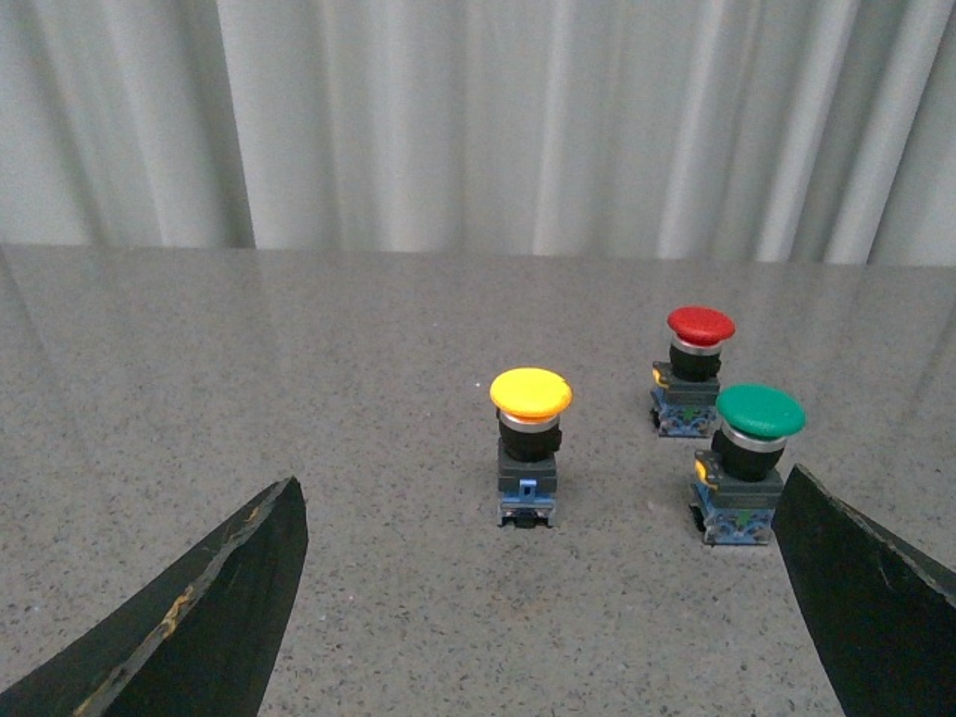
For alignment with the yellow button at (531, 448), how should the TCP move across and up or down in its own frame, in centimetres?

To line the gripper up with the yellow button at (531, 448) in its own frame, it should move 1.7 centimetres to the right and 10.6 centimetres down.

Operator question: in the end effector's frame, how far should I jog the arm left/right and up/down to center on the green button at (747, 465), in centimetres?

The in-plane displacement from the gripper axis to the green button at (747, 465) amounts to 11.5 centimetres to the right and 10.6 centimetres down.

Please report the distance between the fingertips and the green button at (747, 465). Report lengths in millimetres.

Distance from the claw tips to the green button at (747, 465) is estimated at 207 millimetres.

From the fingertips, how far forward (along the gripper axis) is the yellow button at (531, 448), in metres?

Ignoring sideways offset, the yellow button at (531, 448) is ahead of the fingertips along the tool axis by 0.148 metres.

